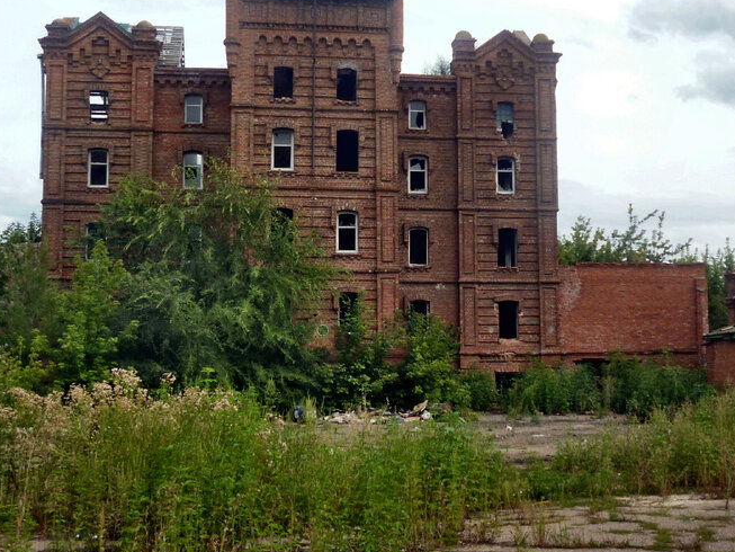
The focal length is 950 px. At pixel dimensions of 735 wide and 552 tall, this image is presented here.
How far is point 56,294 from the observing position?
2212 centimetres

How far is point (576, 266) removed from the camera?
105 feet

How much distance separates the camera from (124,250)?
25.2 metres

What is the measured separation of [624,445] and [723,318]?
1318 inches

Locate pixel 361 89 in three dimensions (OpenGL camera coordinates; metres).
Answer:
(-0.18, 6.16, -31.09)

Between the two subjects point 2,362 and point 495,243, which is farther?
point 495,243

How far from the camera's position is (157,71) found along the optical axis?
3099cm

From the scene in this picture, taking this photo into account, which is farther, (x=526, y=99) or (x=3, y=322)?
(x=526, y=99)

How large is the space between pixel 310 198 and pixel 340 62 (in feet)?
15.5

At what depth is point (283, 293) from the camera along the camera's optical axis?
2488cm

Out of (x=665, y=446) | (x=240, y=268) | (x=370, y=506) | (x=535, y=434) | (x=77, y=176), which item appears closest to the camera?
(x=370, y=506)

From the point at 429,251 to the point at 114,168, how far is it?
1057 cm

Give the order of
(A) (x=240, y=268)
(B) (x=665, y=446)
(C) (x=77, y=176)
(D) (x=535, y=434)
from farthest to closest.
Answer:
(C) (x=77, y=176) → (A) (x=240, y=268) → (D) (x=535, y=434) → (B) (x=665, y=446)

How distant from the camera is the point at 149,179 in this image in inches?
1094

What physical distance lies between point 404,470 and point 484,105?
82.7 ft

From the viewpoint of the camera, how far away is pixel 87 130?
30.4 meters

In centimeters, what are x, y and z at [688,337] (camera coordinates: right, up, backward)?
(1097, -208, -3225)

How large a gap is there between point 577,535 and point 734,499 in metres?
2.85

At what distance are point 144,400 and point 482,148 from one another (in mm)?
23027

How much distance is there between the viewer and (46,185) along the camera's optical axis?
29959mm

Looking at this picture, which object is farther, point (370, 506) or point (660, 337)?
point (660, 337)

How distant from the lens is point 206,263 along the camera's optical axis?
24.8 m

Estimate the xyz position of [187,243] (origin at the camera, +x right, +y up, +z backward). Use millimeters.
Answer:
(-4743, 860, -25132)
